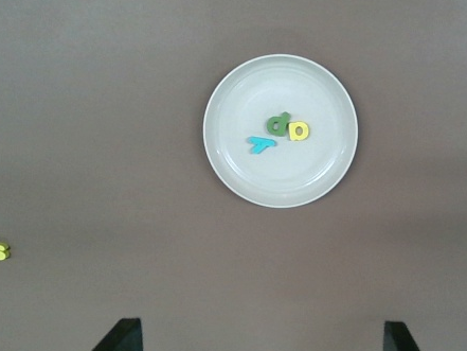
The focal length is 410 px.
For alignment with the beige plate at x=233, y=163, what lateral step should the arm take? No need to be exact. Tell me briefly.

It comes to 66 millimeters left.

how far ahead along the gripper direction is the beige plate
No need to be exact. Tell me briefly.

That'd be 395 millimeters.

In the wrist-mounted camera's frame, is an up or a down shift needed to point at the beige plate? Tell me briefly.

In the picture, up.

